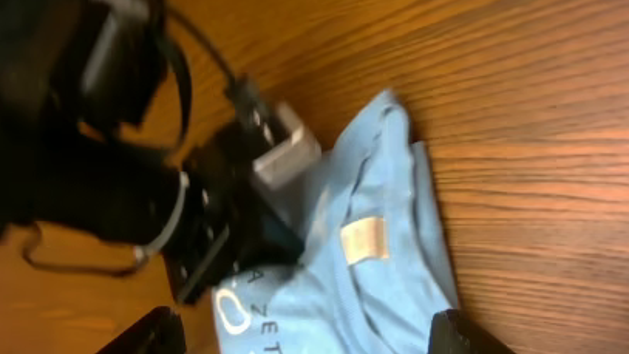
distance from camera to pixel <218, 190>? No need to be exact. The depth of pixel <218, 190> is 31 cm.
How far apart are pixel <240, 347> and pixel <28, 139> in real space, point to point? No need to be exact. The estimated distance from pixel <28, 139> to pixel <240, 347> is 24 cm.
Compute the depth of pixel <220, 102> in camera coordinates. No need to be exact. The distance from the camera to pixel <220, 102> comes out to 49 cm.
Is pixel <104, 207> further away from the camera than pixel <28, 139>? yes
Estimate the distance between the camera and pixel <220, 42>. No need to be exact. The distance from the camera to pixel <220, 42> comes out to 50 cm.
